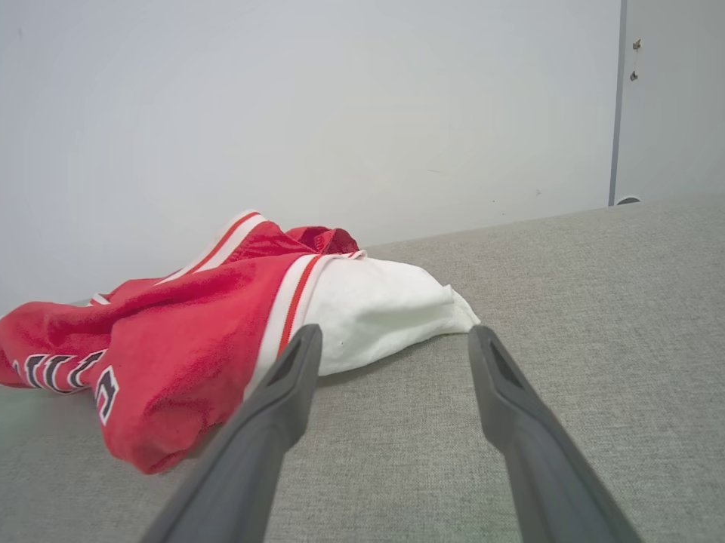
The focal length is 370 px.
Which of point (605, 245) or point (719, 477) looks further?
point (605, 245)

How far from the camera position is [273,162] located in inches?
22.35

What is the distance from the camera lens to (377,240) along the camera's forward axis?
0.602 m

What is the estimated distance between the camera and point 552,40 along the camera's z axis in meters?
0.437

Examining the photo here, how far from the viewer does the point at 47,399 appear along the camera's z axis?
12.17 inches

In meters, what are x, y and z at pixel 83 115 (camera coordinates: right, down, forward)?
(-0.415, -0.234, 0.574)

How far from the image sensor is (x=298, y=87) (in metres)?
0.510

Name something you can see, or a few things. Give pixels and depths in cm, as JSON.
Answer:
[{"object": "garment", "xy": [172, 340], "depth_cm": 20.4}, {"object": "wall", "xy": [210, 113], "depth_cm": 54.6}]

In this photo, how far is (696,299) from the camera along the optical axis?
210 mm

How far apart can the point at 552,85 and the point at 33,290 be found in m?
0.980

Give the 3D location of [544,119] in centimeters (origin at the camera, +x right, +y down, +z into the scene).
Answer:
(24.3, -20.3, 48.1)

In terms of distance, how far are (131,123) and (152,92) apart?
0.061 meters

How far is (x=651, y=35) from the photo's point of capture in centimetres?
43.2

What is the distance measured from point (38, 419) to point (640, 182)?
28.72 inches

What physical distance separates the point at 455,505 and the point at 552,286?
16.4 cm

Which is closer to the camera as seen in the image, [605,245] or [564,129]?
[605,245]

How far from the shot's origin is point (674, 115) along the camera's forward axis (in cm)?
47.1

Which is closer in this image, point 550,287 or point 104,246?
point 550,287
